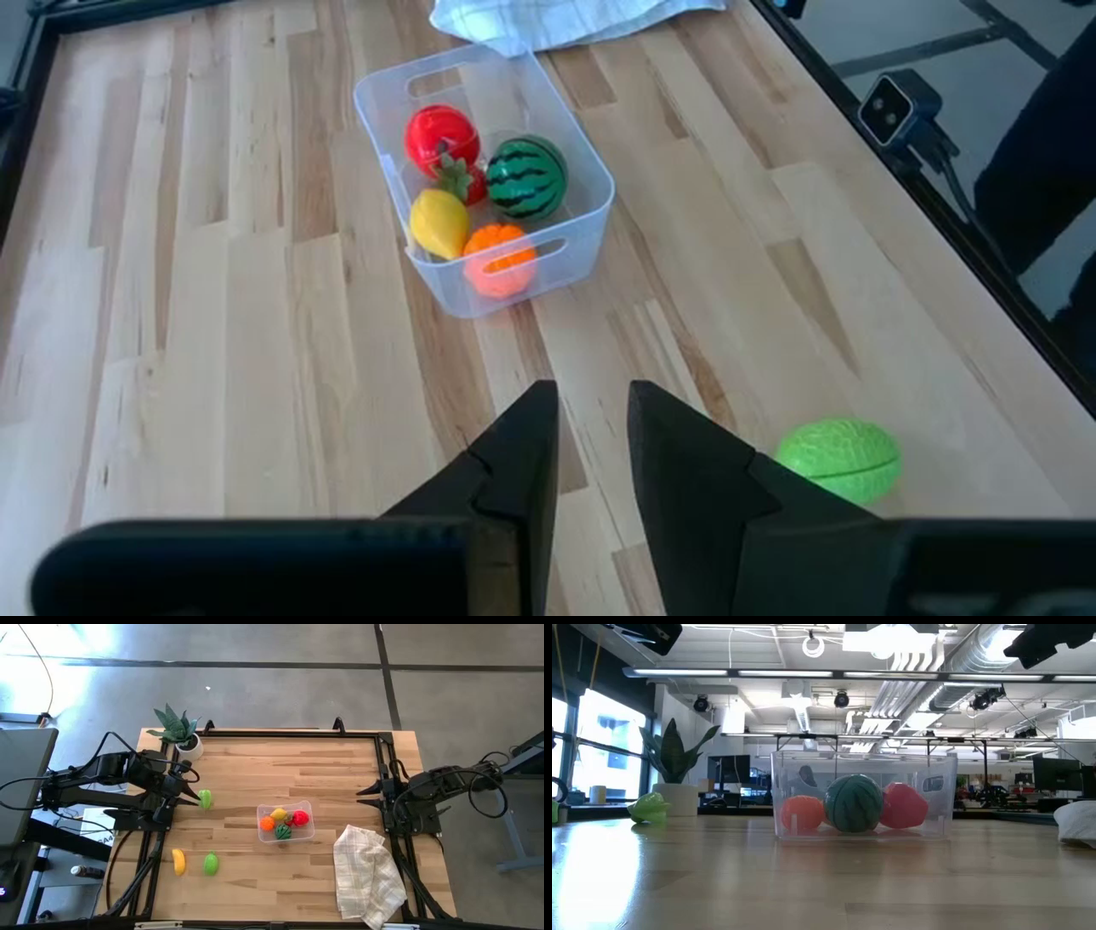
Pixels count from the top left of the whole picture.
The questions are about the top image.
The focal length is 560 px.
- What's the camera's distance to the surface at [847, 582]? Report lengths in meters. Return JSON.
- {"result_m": 0.043}
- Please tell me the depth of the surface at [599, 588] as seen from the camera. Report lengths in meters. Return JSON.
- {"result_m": 0.315}
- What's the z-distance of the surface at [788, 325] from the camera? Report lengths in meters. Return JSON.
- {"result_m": 0.390}
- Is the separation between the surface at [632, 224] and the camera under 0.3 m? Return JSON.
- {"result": false}
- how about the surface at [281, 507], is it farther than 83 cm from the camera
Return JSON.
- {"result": false}
